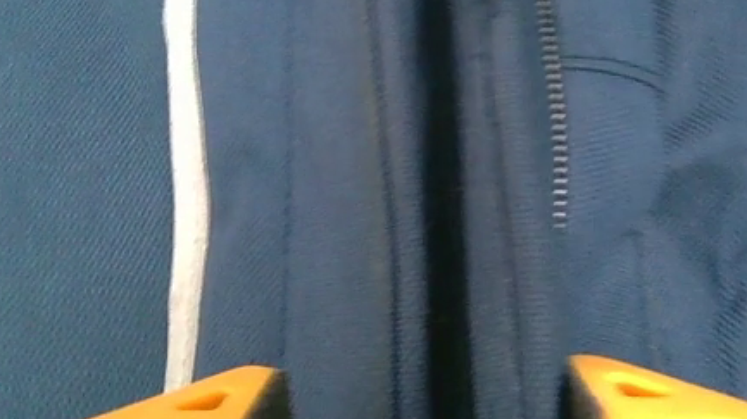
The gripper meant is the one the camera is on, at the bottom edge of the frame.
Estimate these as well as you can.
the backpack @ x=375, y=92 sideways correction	Left 0.007 m.
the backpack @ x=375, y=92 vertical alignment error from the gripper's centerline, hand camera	Up 0.036 m.
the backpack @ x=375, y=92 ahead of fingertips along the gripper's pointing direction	0.023 m.
